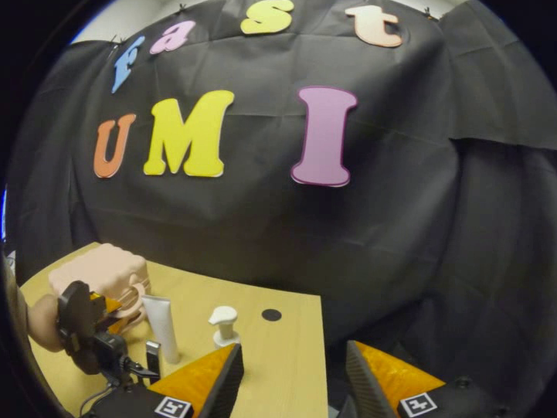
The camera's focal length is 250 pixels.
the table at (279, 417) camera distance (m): 0.305
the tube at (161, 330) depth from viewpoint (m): 0.372
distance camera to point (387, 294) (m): 0.766
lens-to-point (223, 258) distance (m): 0.812
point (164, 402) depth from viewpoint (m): 0.056
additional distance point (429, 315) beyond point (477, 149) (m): 0.099
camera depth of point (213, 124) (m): 0.748
